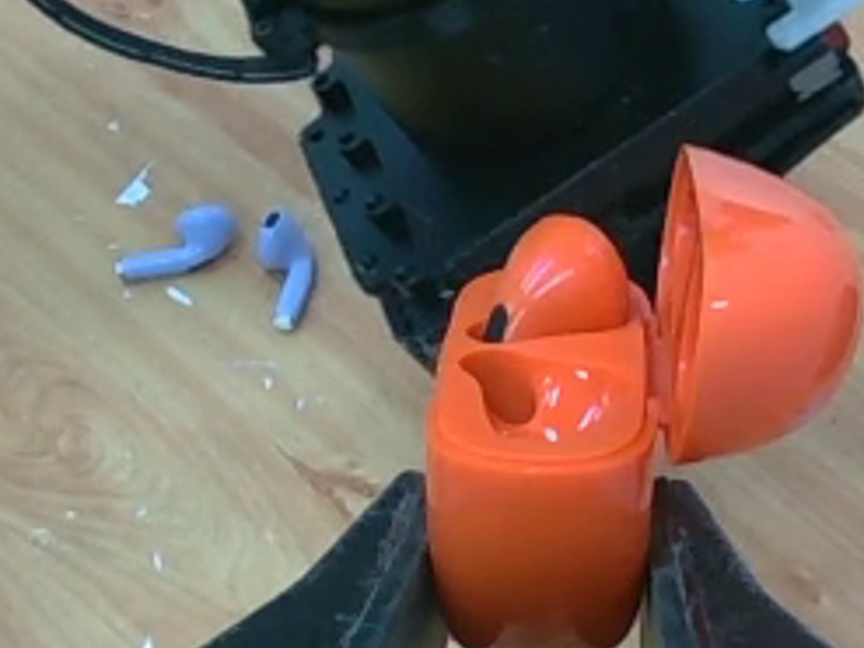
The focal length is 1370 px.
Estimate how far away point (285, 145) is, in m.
0.395
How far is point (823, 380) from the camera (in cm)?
11.7
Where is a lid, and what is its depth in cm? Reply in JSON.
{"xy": [760, 281], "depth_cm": 11.4}
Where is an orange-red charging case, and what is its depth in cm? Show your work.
Pixel: (564, 369)
Opposite edges: (437, 587), (785, 184)
Apparent span = sqrt((785 - 437)^2 + (587 - 184)^2) = 532 px
Physical span: about 4.7 cm
Distance = focal length * physical span / apparent span = 1370 * 4.7 / 532 = 12.1 cm
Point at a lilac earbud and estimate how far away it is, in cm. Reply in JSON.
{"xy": [285, 253], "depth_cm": 35.8}
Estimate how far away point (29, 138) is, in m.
0.390
